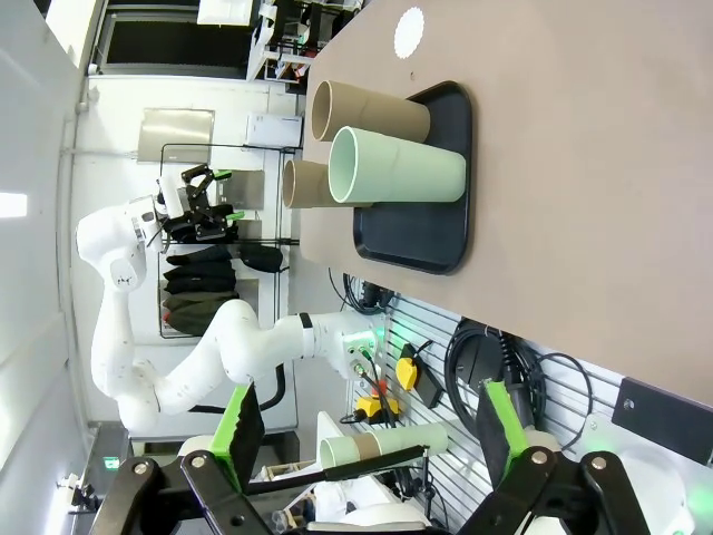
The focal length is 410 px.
In image terms, the vertical direction the black tray near [421, 236] must move to reach the tan cup near [340, 105] is up.
The tan cup near [340, 105] is offset from the mint cup near [374, 167], in the camera's directions, by 1.6 inches to the left, 4.0 inches up and 2.4 inches forward.
